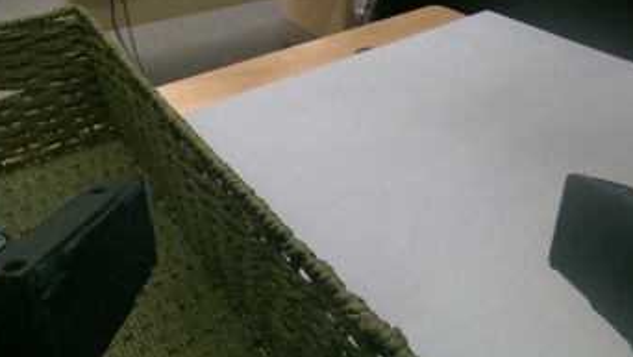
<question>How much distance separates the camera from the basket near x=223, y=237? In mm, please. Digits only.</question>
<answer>212</answer>
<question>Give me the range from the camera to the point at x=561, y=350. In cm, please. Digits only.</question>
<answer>24.6</answer>
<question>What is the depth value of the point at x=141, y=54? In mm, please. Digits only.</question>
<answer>2018</answer>
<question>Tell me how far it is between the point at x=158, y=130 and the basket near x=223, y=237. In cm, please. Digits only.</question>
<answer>7.8</answer>
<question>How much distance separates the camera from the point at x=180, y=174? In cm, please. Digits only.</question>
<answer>23.2</answer>
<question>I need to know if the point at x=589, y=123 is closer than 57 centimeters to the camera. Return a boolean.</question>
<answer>True</answer>
